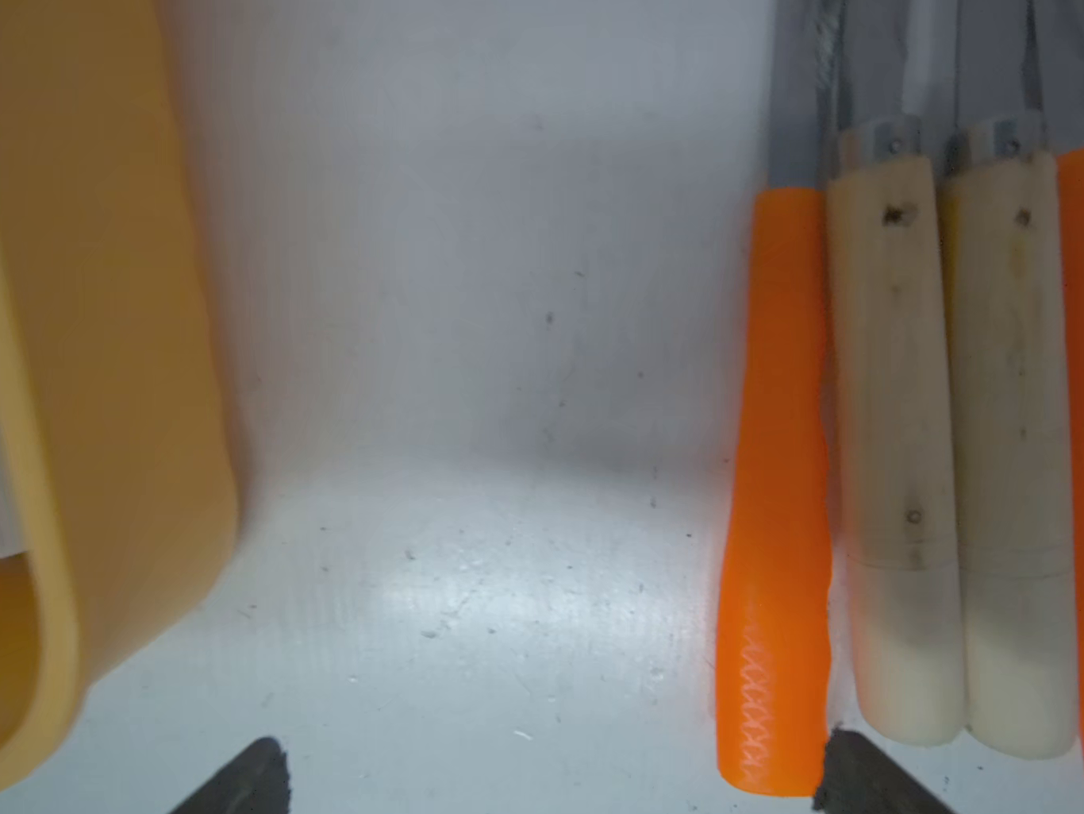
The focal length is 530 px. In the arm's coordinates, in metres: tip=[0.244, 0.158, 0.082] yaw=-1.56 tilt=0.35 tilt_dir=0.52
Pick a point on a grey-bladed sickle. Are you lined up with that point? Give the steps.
Grey-bladed sickle: pixel (1069, 36)
Going straight down, the gripper lands at: (553, 604)
Offset right in the image ≈ 0.103 m
Offset up in the image ≈ 0.127 m
Image right, in the arm's axes = (cos(yaw), sin(yaw)) = (cos(-1.56), sin(-1.56)) = (0.011, -1.000)
Image up, in the arm's axes = (-sin(yaw), cos(yaw)) = (1.000, 0.011)
Move = offset right · image right + offset up · image up = 0.103 · (0.011, -1.000) + 0.127 · (1.000, 0.011) = (0.128, -0.102) m
New position = tip + move = (0.244, 0.158) + (0.128, -0.102) = (0.372, 0.056) m
Length of the move = √(0.128² + (-0.102)²) = 0.164 m
Lined up (within 0.02 m)? 0.164 ≥ 0.02, so no
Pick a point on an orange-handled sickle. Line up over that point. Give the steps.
Orange-handled sickle: pixel (778, 562)
Going straight down, the gripper lands at: (553, 604)
Offset right in the image ≈ 0.055 m
Offset up in the image ≈ 0.019 m
Image right, in the arm's axes = (cos(yaw), sin(yaw)) = (cos(-1.56), sin(-1.56)) = (0.011, -1.000)
Image up, in the arm's axes = (-sin(yaw), cos(yaw)) = (1.000, 0.011)
Move = offset right · image right + offset up · image up = 0.055 · (0.011, -1.000) + 0.019 · (1.000, 0.011) = (0.020, -0.055) m
New position = tip + move = (0.244, 0.158) + (0.020, -0.055) = (0.264, 0.103) m
Length of the move = √(0.020² + (-0.055)²) = 0.059 m
Lined up before the move (within 0.02 m)? 0.059 ≥ 0.02, so no
